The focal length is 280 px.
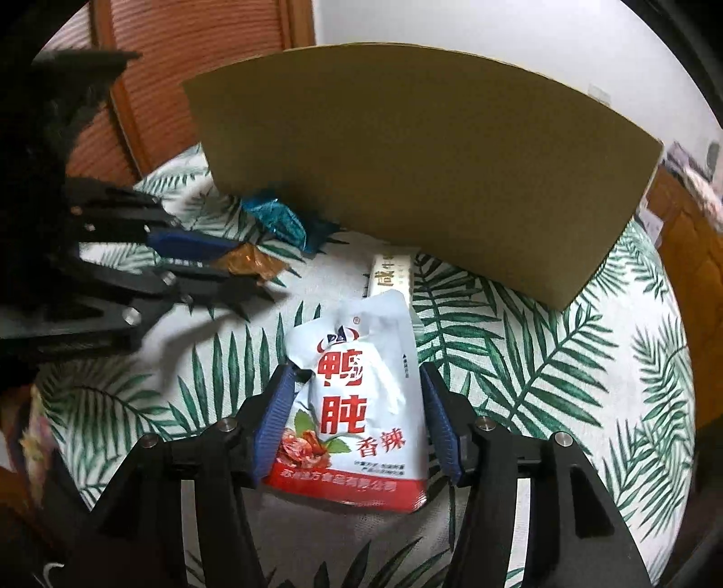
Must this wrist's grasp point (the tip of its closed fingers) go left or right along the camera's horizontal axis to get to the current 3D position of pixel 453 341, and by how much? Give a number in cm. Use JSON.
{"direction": "right", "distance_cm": 4.9}

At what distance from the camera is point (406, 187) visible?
0.137 meters

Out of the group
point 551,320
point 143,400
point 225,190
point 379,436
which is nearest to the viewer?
point 379,436

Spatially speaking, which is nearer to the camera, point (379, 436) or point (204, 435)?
point (204, 435)

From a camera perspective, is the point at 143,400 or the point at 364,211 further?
the point at 364,211

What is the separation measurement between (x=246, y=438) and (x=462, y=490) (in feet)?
0.290

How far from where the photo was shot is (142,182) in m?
0.285

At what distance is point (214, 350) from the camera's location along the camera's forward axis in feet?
0.438

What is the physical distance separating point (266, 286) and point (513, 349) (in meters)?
0.143

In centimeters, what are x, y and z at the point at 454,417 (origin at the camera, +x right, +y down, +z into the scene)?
(3.2, 3.7, 7.9)

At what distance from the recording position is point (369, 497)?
79 millimetres

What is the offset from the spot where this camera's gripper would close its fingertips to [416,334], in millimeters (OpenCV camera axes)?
(30, -19, 6)

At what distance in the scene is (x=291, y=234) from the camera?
16.9cm

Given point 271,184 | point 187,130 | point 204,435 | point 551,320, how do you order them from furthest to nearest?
point 187,130 > point 271,184 > point 551,320 > point 204,435

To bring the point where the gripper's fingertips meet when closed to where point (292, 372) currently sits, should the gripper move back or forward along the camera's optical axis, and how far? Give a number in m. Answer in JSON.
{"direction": "back", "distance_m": 0.019}

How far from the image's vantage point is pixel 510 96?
7.3 centimetres

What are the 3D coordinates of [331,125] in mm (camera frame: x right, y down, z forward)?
(-12, -92, 126)

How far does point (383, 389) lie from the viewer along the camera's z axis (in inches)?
4.03

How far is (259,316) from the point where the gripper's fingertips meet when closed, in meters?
0.062

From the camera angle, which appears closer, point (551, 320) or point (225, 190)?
point (551, 320)

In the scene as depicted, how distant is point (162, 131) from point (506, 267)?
847 millimetres

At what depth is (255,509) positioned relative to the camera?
8.7cm

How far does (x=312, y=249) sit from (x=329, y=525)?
154 mm

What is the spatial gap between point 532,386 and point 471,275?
7.6 centimetres

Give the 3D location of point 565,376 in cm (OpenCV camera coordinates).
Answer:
(11.5, 4.2, 11.5)

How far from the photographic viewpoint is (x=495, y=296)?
0.149 metres

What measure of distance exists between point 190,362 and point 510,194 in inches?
7.17
